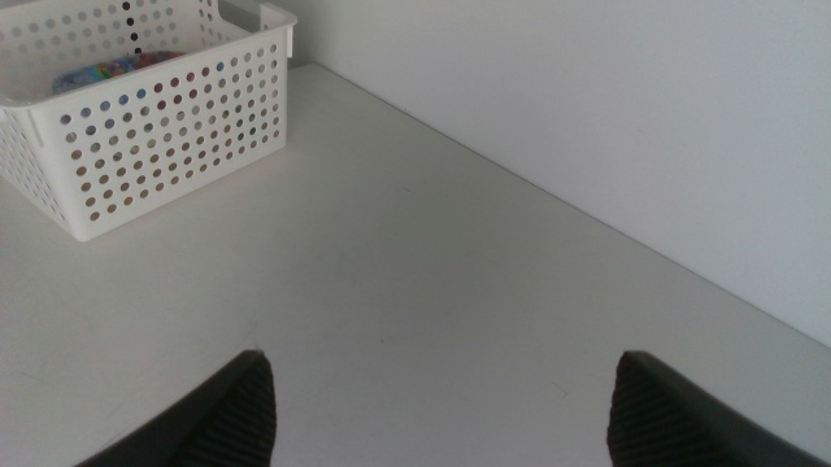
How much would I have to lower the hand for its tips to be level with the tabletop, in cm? 26.1
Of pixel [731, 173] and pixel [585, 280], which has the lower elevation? pixel [585, 280]
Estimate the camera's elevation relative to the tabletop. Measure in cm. 36.0
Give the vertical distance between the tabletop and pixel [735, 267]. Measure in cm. 2.6
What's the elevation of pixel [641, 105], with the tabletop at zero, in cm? 13.8
